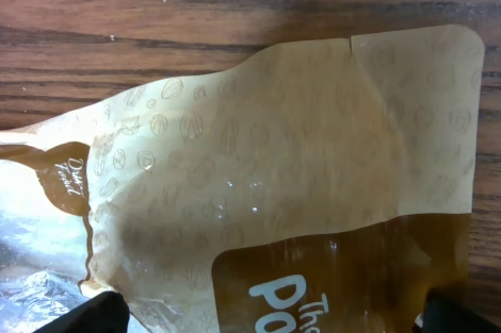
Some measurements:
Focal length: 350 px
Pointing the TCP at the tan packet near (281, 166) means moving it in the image up.
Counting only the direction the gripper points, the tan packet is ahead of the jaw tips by 0.010 m.
